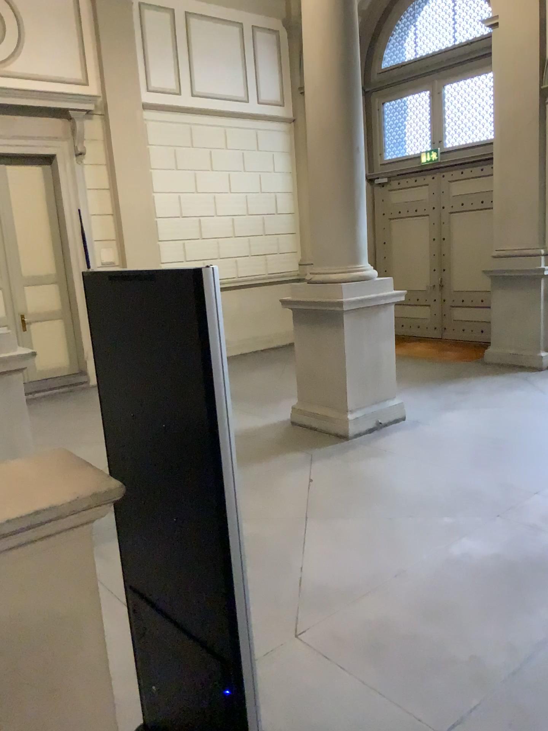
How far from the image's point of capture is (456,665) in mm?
2643

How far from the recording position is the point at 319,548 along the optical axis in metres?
3.71

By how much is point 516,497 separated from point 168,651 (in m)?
2.97

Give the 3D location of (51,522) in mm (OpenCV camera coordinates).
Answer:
(-539, 383, 1462)

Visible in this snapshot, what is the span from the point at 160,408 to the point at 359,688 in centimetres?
161

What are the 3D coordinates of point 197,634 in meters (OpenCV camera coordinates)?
(-0.24, 0.83, 1.87)

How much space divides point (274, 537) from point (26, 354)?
198 centimetres

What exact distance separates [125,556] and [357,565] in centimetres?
173

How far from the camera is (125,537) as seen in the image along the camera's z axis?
2129mm

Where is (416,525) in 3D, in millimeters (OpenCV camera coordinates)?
(912, 1044, 3910)

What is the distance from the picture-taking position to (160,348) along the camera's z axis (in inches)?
67.5

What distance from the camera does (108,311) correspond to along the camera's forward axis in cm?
194

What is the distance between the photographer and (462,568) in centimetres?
339

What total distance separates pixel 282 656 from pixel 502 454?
2903 millimetres

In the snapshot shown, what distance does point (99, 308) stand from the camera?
1972 millimetres

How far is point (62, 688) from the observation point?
1579 millimetres

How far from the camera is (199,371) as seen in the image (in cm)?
157
